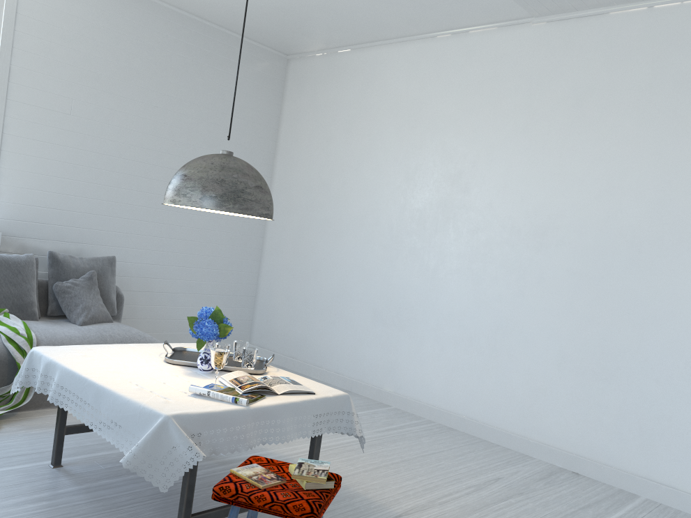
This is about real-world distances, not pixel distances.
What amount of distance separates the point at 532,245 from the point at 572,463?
1784 mm

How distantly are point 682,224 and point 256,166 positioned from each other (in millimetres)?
4665

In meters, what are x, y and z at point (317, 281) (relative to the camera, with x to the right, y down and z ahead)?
(-0.31, 0.25, 6.93)

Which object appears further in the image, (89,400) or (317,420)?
(317,420)

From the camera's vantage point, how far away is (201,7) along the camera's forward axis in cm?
629

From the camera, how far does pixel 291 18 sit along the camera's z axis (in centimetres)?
625

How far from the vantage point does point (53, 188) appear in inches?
226

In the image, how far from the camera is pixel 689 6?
15.0 feet

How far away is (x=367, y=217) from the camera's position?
21.4 ft

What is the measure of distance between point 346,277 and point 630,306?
2.92 m

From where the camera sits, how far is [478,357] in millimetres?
5496

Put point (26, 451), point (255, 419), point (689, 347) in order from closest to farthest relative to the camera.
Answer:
point (255, 419) < point (26, 451) < point (689, 347)

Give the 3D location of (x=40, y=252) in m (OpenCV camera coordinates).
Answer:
(-2.83, -0.06, 5.73)

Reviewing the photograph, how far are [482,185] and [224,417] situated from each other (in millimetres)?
3671

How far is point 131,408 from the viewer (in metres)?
2.67

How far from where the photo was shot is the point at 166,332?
6.80 m

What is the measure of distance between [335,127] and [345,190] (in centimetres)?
76

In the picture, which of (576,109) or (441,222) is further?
(441,222)

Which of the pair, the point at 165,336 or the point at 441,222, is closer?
the point at 441,222

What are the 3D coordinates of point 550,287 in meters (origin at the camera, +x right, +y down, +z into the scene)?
(1.69, 0.24, 5.10)

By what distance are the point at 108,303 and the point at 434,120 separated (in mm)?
3524

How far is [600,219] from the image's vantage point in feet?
16.0

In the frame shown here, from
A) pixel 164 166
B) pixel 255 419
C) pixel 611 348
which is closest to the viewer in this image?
pixel 255 419
